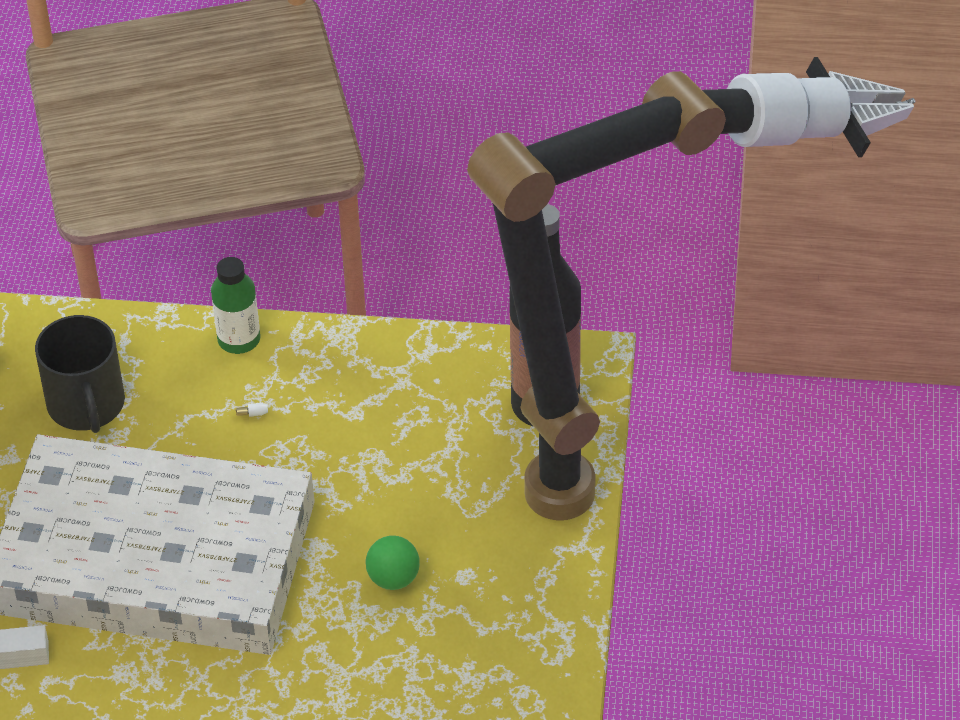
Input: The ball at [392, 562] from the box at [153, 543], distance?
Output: 0.25 meters
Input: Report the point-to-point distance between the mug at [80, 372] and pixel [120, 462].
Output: 0.19 meters
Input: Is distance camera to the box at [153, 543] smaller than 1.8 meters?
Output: no
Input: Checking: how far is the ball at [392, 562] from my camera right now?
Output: 3.08 meters
